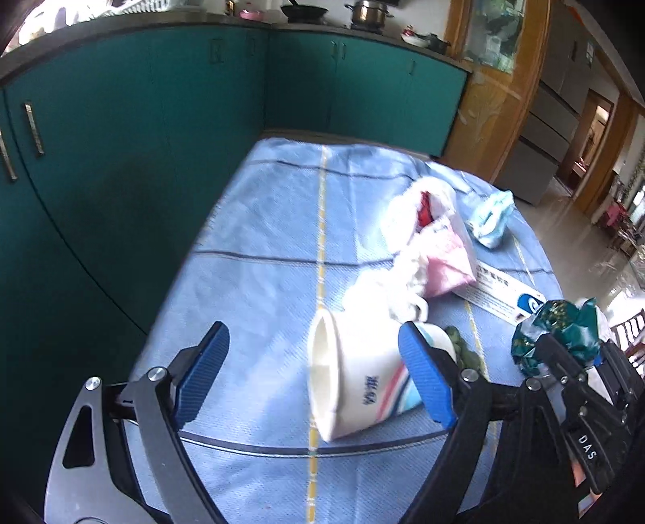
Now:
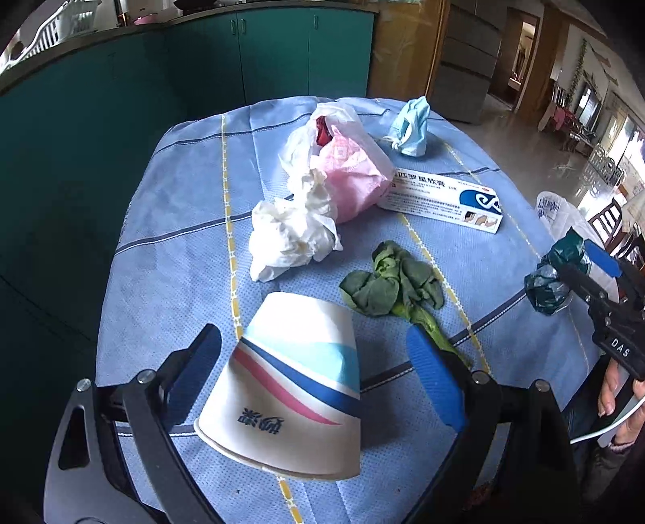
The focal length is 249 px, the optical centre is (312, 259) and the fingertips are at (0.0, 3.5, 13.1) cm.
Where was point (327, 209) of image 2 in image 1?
[421, 290]
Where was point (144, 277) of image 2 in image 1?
[226, 292]
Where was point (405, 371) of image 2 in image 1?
[436, 438]
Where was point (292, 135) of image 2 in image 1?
[395, 200]
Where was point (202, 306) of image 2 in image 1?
[284, 342]
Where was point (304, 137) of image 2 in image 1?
[410, 210]
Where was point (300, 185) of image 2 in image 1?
[410, 267]
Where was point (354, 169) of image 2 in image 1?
[452, 263]
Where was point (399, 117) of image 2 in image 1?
[485, 207]
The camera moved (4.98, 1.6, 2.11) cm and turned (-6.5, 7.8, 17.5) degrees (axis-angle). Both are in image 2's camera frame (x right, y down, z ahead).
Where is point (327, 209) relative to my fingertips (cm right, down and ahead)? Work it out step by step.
Same point in image 1: (421, 290)
Lens distortion: too large to triangulate
Depth by eye: about 16.5 cm
Right of the camera = (x - centre x) * depth / focal length = (327 - 312) * 16.5 / 249 = 1.0 cm
Down from the camera = (y - centre y) * depth / focal length = (209 - 259) * 16.5 / 249 = -3.3 cm
Offset = (right, down, depth) - fingertips = (1.0, -3.3, 16.5) - (0.0, 3.5, 13.1) = (1.0, -6.8, 3.4) cm
Between the fingers? no
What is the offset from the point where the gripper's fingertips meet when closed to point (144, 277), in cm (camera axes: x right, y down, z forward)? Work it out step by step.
Same point in image 1: (226, 292)
Lens distortion: too large to triangulate
Depth by eye: about 17.8 cm
Right of the camera: about -14.4 cm
Down from the camera: about 1.6 cm
Offset = (right, down, depth) - fingertips = (-14.4, 1.6, 17.8) - (0.0, 3.5, 13.1) = (-14.4, -1.9, 4.7) cm
Between the fingers? no
